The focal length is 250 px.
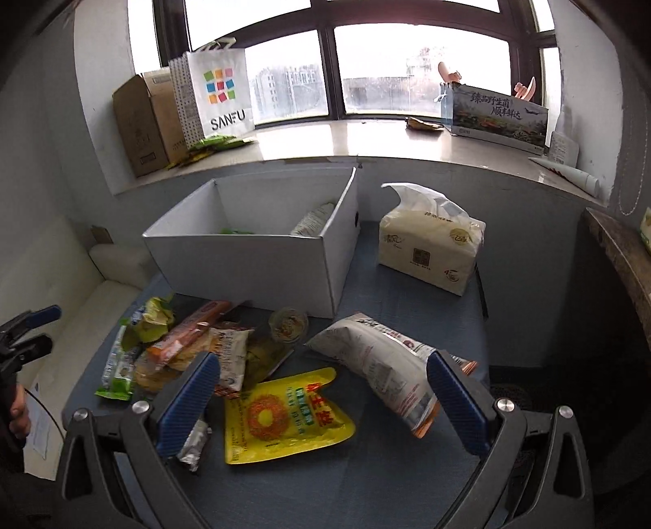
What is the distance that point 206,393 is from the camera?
0.092 m

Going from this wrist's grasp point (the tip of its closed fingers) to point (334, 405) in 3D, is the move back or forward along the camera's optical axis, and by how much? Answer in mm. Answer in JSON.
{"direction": "forward", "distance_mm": 75}

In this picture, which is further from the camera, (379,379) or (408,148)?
(408,148)

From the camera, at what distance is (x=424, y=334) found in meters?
0.273

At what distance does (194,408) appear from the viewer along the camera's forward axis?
8.0 centimetres

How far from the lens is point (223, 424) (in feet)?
0.725

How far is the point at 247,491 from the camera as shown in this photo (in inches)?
6.54

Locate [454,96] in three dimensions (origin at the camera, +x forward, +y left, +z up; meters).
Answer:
(0.449, -0.350, 0.485)

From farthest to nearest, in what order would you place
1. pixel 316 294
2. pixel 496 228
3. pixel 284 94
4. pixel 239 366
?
pixel 284 94
pixel 496 228
pixel 316 294
pixel 239 366

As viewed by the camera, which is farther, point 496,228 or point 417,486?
point 496,228

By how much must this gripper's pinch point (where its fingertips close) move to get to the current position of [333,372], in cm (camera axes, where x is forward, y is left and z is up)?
(10.1, -1.1, -5.0)

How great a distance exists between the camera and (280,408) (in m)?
0.210

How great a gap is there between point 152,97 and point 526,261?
1145 mm

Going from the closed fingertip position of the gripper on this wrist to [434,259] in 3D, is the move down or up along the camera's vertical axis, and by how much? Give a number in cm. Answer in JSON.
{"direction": "up", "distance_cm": 6.5}

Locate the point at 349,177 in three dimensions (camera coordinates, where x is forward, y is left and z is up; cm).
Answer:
(37.7, -4.6, 16.8)

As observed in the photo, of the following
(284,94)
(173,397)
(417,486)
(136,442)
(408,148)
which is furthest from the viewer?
(284,94)

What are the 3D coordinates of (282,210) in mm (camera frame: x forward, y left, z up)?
(450, 71, 132)

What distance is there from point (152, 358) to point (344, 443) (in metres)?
0.220

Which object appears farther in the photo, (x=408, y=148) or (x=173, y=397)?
(x=408, y=148)

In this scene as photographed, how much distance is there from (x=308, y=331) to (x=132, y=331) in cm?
24.1

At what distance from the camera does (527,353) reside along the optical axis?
0.575 metres

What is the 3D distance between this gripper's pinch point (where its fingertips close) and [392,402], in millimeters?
89

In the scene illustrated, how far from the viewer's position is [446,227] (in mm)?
282

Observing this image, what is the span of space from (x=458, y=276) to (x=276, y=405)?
0.851ft

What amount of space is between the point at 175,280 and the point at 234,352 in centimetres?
21.1

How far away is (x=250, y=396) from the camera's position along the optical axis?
0.231 meters

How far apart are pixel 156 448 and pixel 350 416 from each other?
200 millimetres
